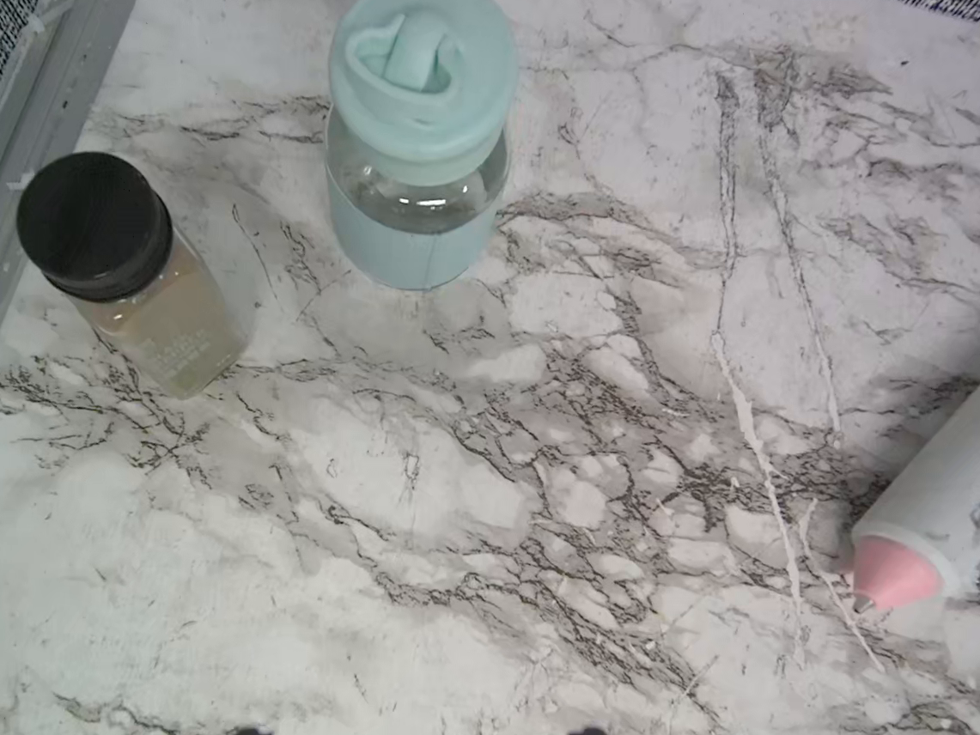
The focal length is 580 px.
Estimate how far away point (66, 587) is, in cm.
24.9
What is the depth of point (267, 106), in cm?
30.0
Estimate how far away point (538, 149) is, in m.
0.31
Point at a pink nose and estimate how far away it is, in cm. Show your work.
Pixel: (898, 575)
Edges: (897, 543), (897, 605)
Size in pixels = 605 - 543 = 62 px
True size ≈ 2.5 cm
Depth = focal length · true size / size in pixels = 580 · 2.5 / 62 = 23.4 cm
